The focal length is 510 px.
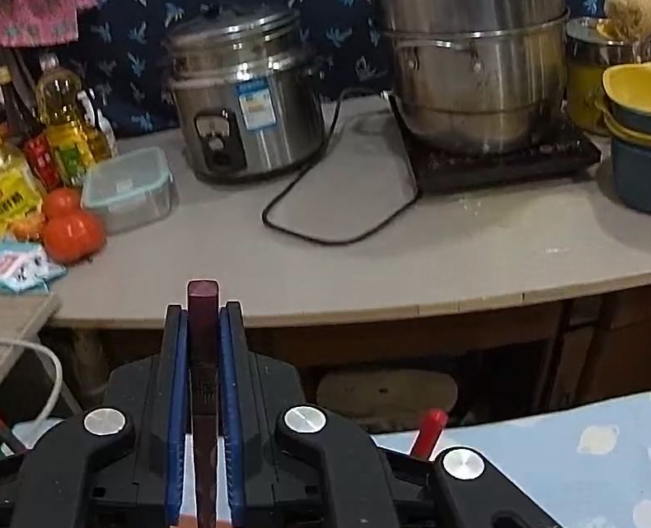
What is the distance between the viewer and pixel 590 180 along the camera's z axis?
665 mm

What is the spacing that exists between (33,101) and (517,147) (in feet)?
2.947

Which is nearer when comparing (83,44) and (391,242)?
(391,242)

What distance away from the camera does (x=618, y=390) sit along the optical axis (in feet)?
2.599

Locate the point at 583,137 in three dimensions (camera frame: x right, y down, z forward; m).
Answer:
(0.392, -0.166, 0.672)

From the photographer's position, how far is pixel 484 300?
1.734ft

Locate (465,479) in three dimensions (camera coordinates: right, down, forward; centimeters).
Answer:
(2.1, 3.1, 6.7)

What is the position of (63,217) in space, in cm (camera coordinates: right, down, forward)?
(-38.5, -6.3, 68.1)

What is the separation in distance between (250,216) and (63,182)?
16.30 inches

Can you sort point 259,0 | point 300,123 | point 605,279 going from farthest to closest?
point 259,0
point 300,123
point 605,279

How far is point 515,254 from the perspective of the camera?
0.573m

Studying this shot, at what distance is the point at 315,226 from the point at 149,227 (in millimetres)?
266

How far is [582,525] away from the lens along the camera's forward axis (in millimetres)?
325

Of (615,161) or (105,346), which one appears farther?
(105,346)

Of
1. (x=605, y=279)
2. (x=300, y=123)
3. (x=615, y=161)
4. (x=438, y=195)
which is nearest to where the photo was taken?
(x=605, y=279)

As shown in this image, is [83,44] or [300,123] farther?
[83,44]

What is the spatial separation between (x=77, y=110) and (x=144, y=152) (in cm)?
16.7

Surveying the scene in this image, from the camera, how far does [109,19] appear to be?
93.4 cm

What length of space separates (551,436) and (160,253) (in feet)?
1.797

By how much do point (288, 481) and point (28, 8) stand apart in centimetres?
111.4

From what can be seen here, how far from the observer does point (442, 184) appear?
680mm

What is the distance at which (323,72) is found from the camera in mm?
1016

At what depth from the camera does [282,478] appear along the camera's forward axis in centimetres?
7.0
